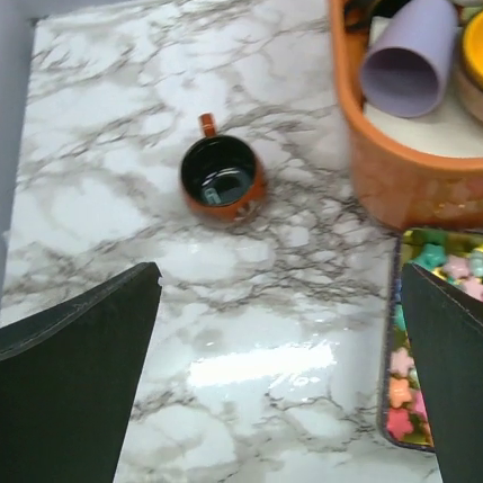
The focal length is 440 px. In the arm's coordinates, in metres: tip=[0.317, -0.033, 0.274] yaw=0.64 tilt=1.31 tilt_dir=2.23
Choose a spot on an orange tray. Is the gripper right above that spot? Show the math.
Orange tray: pixel (407, 187)
Spot straight below the gripper: (301, 365)
Offset right in the image ≈ 0.079 m
Offset up in the image ≈ 0.107 m
Image right, in the arm's axes = (cos(yaw), sin(yaw)) = (cos(0.64), sin(0.64)) = (0.802, 0.597)
Image up, in the arm's axes = (-sin(yaw), cos(yaw)) = (-0.597, 0.802)
Move = offset right × image right + offset up × image up = 0.079 × (0.802, 0.597) + 0.107 × (-0.597, 0.802) = (-0.001, 0.133) m
Goal = tip + move = (0.317, -0.033) + (-0.001, 0.133) = (0.316, 0.100) m
Distance to move = √((-0.001)² + 0.133²) = 0.133 m
Lined up (within 0.02 m)? 0.133 ≥ 0.02, so no
